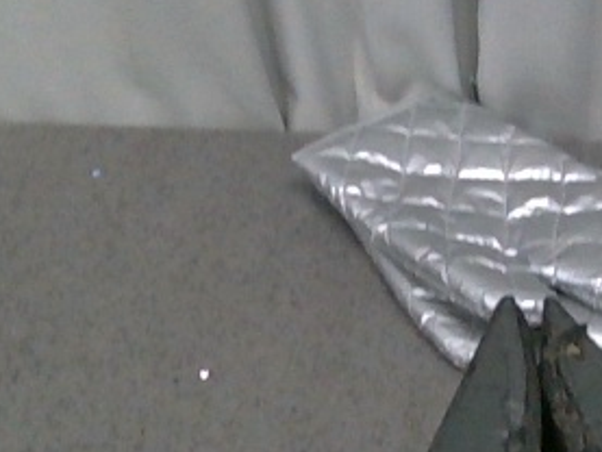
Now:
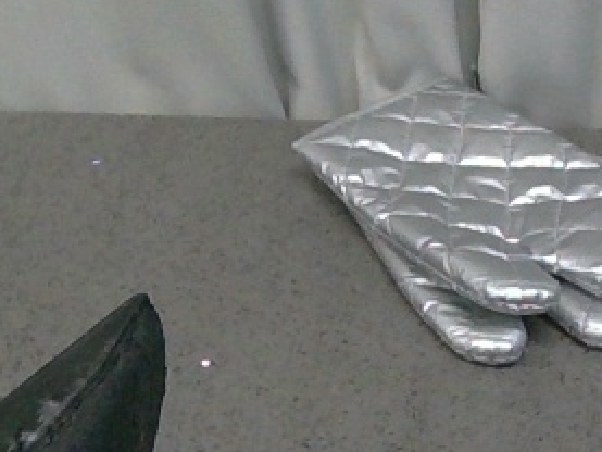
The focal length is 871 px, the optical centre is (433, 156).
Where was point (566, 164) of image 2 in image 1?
[564, 176]
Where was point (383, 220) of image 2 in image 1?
[382, 232]
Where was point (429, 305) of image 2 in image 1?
[427, 317]
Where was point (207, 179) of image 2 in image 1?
[206, 190]
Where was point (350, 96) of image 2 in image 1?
[349, 108]
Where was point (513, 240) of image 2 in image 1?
[511, 252]
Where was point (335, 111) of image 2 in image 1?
[334, 123]
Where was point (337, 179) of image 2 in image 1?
[336, 191]
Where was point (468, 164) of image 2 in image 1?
[466, 176]
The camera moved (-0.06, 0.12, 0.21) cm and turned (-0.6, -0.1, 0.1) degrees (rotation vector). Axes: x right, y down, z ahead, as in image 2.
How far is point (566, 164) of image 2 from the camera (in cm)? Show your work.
Same point in image 1: (564, 176)
Lens distortion: small
Corrected for the turn = (564, 176) rotated by (0.6, 0.1, -0.1) degrees = (566, 167)
Shift in y = 167 - 164 = 3 px, too small to triangulate
Estimated depth ≈ 58.5 cm
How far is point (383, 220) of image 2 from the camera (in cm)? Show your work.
Same point in image 1: (382, 232)
Lens distortion: small
Corrected for the turn = (382, 232) rotated by (0.6, 0.1, -0.1) degrees = (384, 223)
Shift in y = 223 - 220 = 3 px, too small to triangulate
Estimated depth ≈ 53.5 cm
